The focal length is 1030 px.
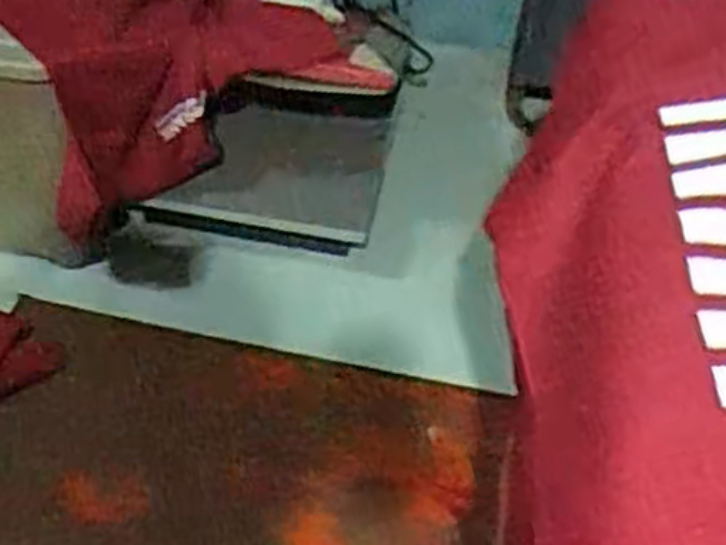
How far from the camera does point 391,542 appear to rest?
1.227 m

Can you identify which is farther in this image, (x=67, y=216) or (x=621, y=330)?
(x=67, y=216)

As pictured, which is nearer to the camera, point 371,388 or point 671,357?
point 671,357

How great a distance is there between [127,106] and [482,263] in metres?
0.561

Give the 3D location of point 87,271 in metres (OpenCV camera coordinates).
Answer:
(-0.412, 0.000, 1.503)

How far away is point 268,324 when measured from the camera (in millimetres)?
1571

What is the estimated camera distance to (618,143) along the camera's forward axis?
65.3 cm

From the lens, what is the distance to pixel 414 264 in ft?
5.068

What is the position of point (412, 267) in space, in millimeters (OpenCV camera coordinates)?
(69, -9, 1545)

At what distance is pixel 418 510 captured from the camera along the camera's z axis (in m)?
1.258

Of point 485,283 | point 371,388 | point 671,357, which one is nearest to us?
point 671,357

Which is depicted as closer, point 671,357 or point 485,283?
point 671,357

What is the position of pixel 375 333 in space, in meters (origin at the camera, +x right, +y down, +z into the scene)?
(0.015, 0.090, 1.585)

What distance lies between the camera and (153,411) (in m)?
1.332

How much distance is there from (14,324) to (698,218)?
1032mm

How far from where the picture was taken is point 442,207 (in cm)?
150.2

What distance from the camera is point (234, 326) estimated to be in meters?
1.568

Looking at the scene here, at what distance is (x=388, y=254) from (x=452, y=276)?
9.7cm

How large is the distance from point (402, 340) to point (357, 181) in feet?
0.877

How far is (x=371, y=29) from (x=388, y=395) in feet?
1.570

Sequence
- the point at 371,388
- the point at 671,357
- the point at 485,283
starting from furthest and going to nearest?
1. the point at 485,283
2. the point at 371,388
3. the point at 671,357

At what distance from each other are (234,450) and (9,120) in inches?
19.85

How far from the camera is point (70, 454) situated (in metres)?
1.296
